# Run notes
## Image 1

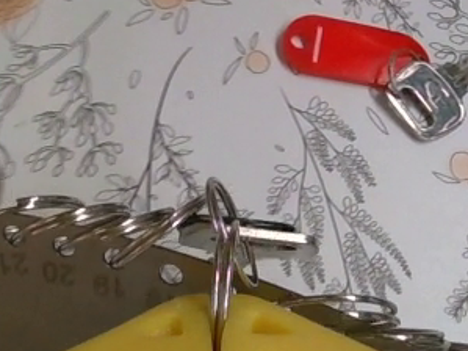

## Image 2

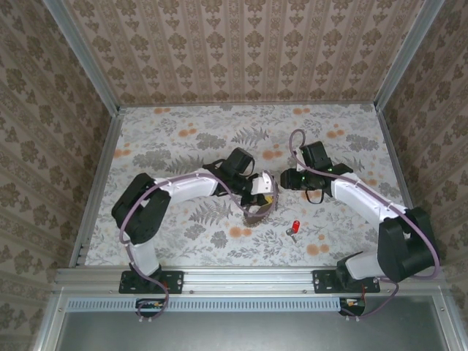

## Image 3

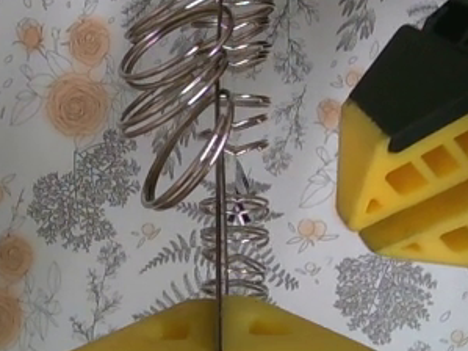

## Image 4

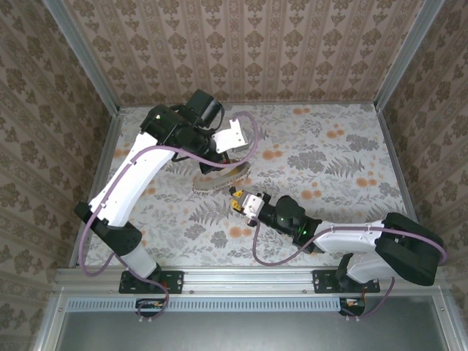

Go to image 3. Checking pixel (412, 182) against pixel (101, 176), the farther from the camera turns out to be pixel (101, 176).
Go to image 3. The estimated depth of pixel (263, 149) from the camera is 388 millimeters.
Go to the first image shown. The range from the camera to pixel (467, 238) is 188 millimeters.
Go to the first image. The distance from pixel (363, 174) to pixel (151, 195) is 66 millimeters.
